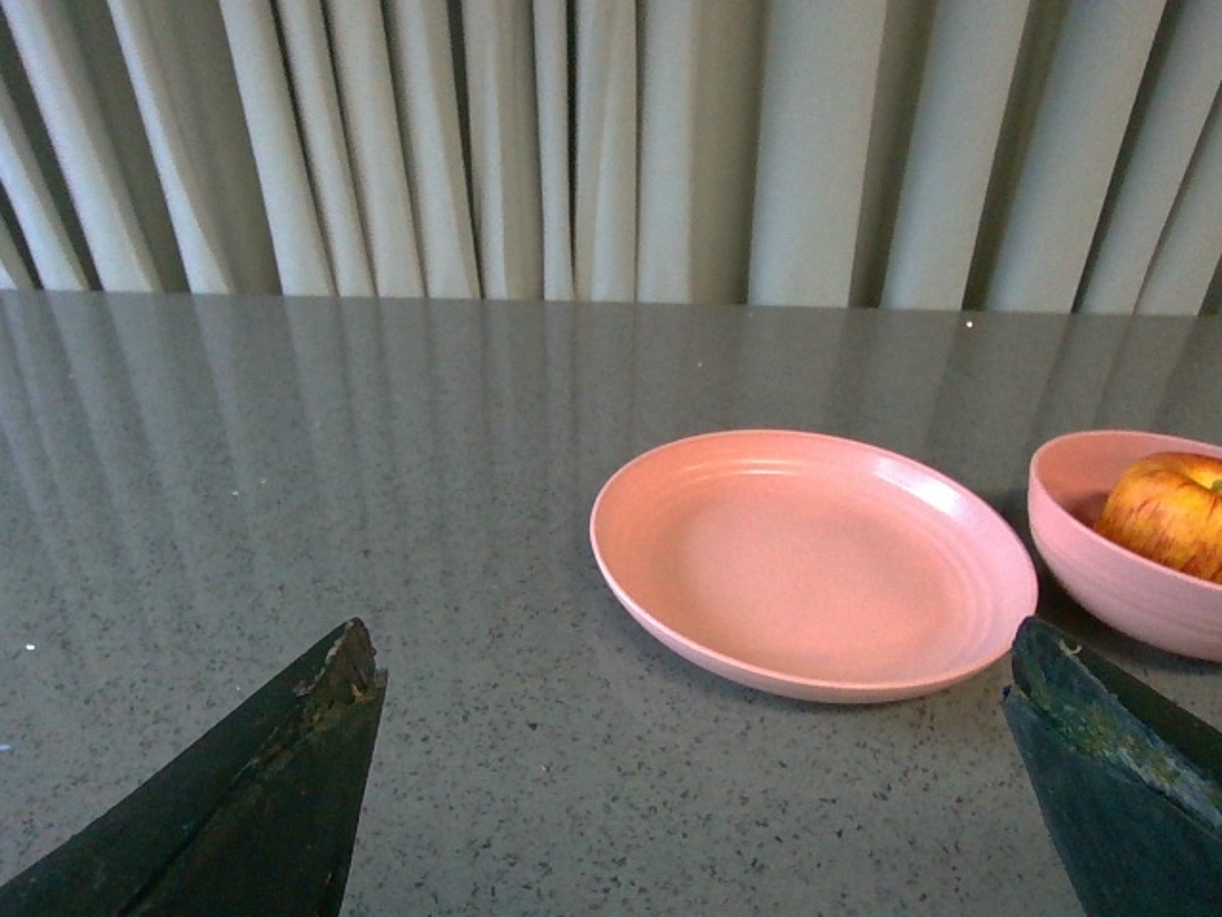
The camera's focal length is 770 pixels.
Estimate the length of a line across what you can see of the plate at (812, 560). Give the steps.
True span: about 18.5 cm
Edge pixels: (591, 523), (1033, 611)
Span in pixels = sqrt((1033 - 591)^2 + (611 - 523)^2) = 451 px
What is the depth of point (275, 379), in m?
0.571
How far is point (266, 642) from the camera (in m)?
0.318
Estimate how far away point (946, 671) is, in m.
0.267
